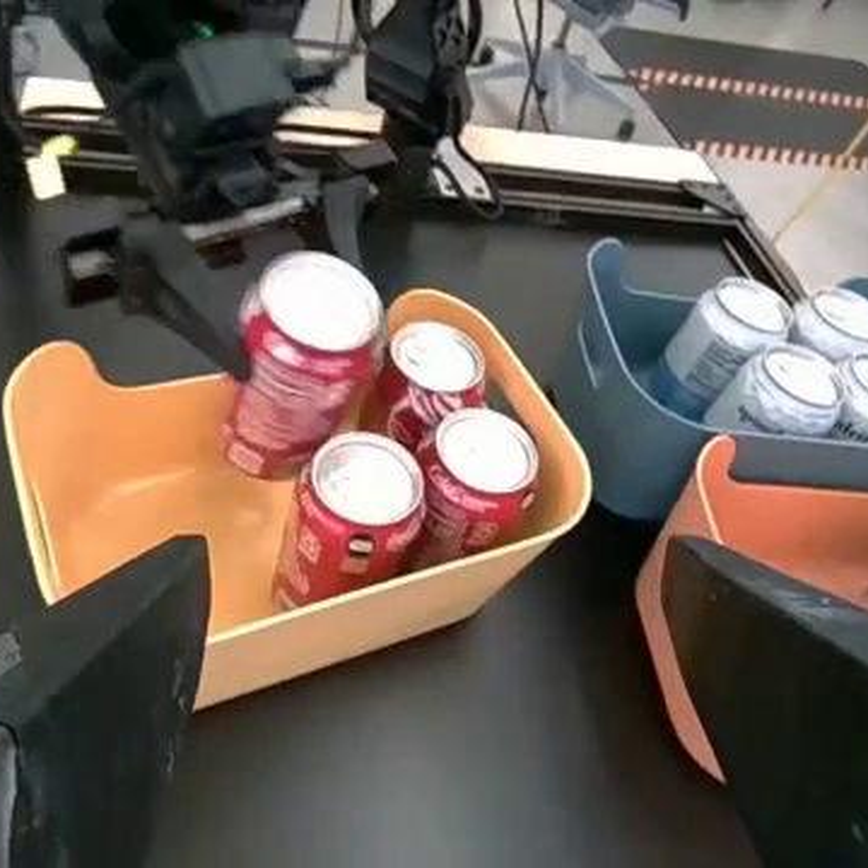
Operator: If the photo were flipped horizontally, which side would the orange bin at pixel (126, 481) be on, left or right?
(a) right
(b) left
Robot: (a)
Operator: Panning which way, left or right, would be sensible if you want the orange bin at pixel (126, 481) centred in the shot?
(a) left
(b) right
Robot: (a)
